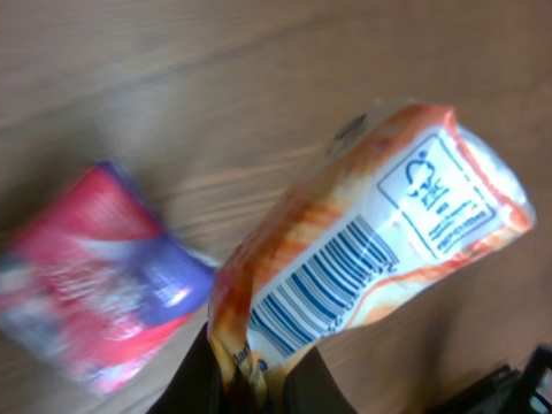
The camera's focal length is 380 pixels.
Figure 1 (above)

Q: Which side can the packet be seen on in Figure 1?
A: left
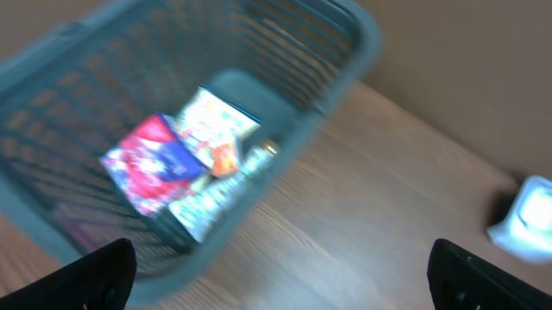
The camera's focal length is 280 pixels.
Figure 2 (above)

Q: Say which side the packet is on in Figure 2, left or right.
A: left
